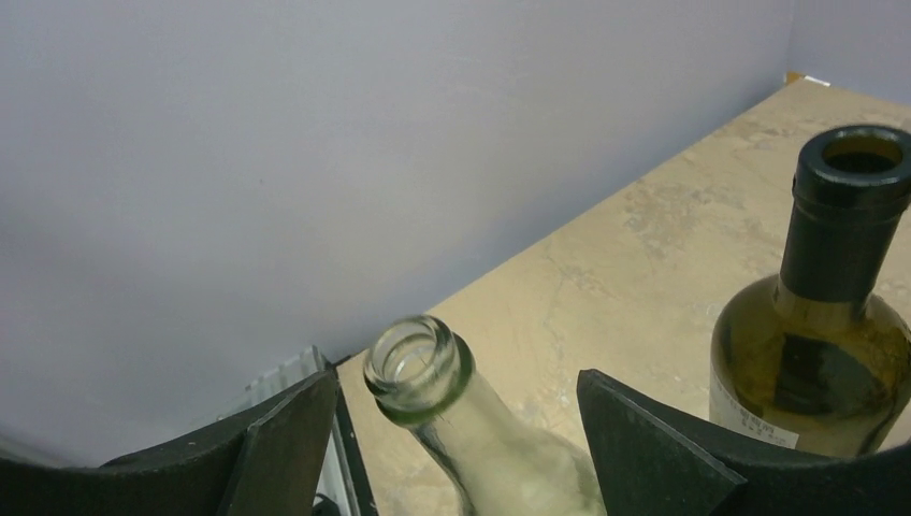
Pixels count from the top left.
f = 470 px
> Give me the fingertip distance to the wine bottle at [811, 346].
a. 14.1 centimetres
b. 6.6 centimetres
a
